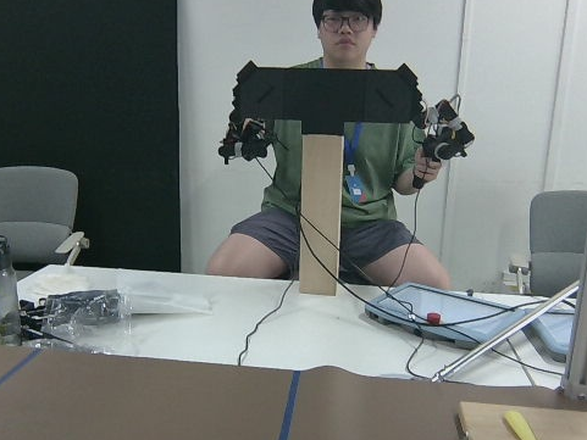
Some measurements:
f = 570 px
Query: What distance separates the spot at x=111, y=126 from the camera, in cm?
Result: About 254.8 cm
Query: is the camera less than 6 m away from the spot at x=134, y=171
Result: Yes
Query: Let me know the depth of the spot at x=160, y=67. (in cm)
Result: About 250.1 cm
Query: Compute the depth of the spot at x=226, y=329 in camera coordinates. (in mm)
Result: About 1189 mm
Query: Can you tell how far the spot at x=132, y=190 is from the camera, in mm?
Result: About 2595 mm
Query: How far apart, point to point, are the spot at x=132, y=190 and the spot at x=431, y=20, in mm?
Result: About 1509 mm
